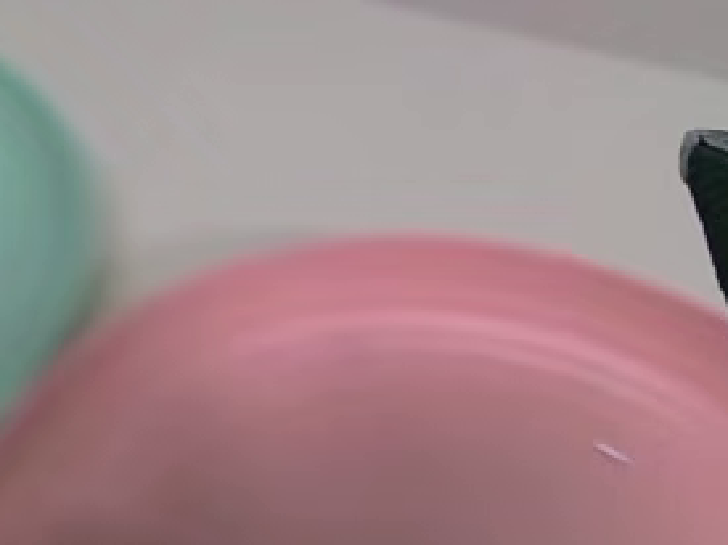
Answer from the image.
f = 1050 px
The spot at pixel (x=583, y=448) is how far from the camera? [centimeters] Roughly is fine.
It's roughly 23 centimeters from the lens.

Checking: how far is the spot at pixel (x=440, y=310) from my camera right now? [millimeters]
247 millimeters or so.

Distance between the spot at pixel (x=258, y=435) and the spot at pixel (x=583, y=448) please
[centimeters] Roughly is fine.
Approximately 7 centimeters.

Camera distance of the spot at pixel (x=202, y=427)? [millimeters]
Roughly 213 millimeters from the viewpoint.

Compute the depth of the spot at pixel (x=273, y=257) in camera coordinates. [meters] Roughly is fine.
The depth is 0.24 meters.

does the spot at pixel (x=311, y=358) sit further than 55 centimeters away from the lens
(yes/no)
No.

